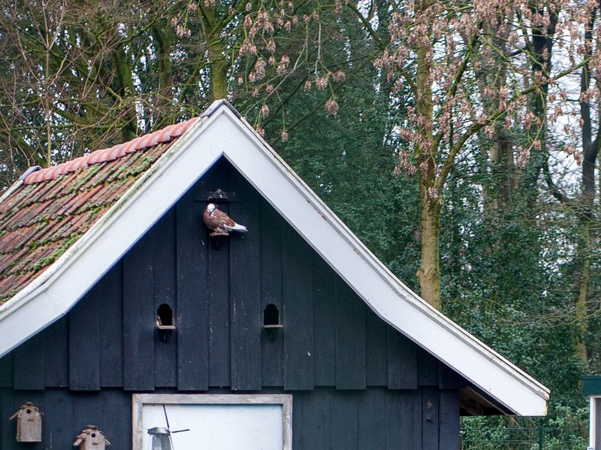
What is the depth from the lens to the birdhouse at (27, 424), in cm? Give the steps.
Opposite edges: (28, 401), (28, 442)
Real span across the line of sight: about 30.6 cm
Span in pixels = 442 - 401 = 41 px
Focal length: about 2490 px
Depth = focal length * real span / span in pixels = 2490 * 30.6 / 41 = 1858.4 cm
